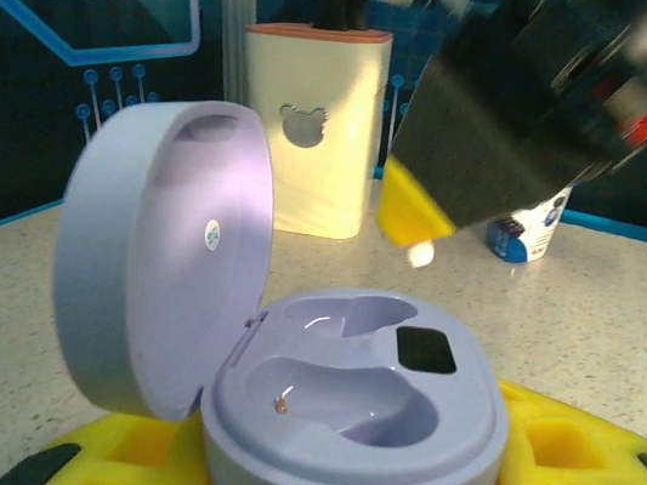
the depth at the spot at x=563, y=481? Reply in plain English.
It's roughly 55 millimetres from the lens.
Give the depth of the lilac charging case @ x=350, y=410 relative to the camera. Reply in plain English.
It's 62 millimetres away.
Please compute the straight-line distance between the spot at x=230, y=101 and the spot at x=106, y=41. Reply in plain English.
Roughly 243 millimetres.
Estimate the camera's range to the spot at x=199, y=158. Reply in plain English.
It's roughly 75 millimetres from the lens.
Let me know the depth of the spot at x=222, y=279. Reply in plain English.
I'd say 88 millimetres.
whats closer to the camera the spot at x=420, y=184 or the spot at x=230, y=101
Reply in plain English.
The spot at x=420, y=184 is nearer the lens.
